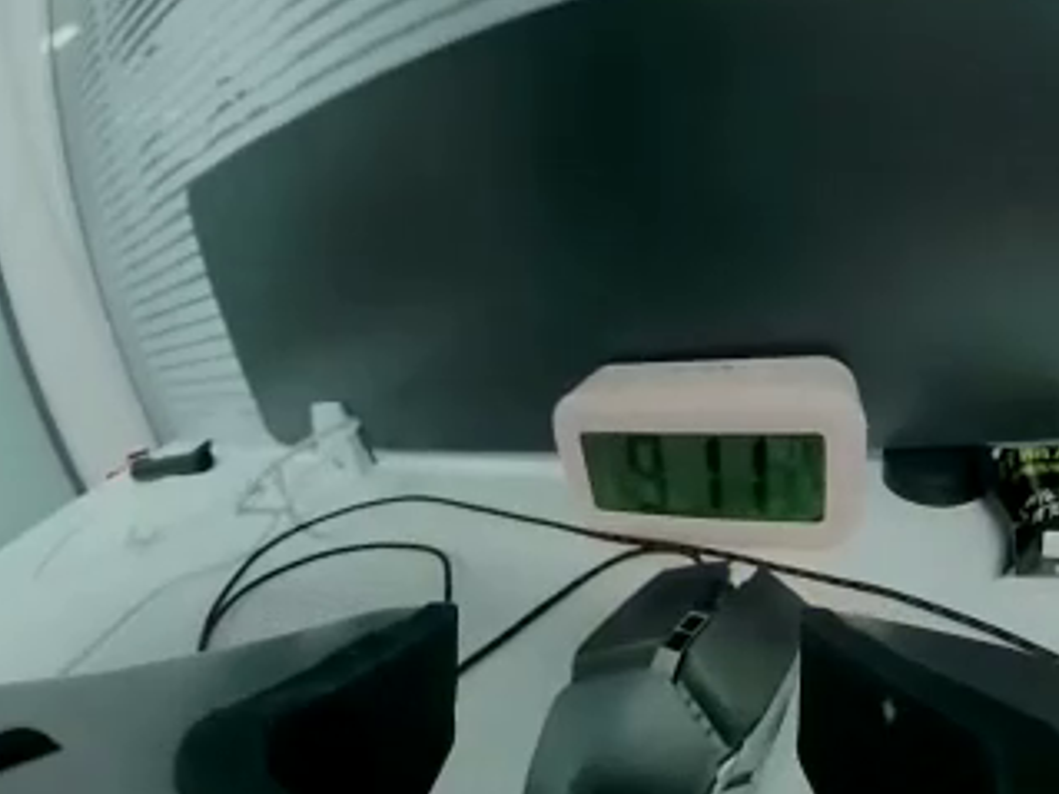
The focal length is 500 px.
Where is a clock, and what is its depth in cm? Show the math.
Location: (732, 450)
Endpoints: (559, 451), (864, 451)
Size in the image = 864 - 559 = 305 px
Physical size: about 13.3 cm
Depth = focal length * physical size / size in the image = 500 * 13.3 / 305 = 21.8 cm
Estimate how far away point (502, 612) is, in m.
0.21
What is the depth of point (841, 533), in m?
0.20
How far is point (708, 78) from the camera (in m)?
0.20
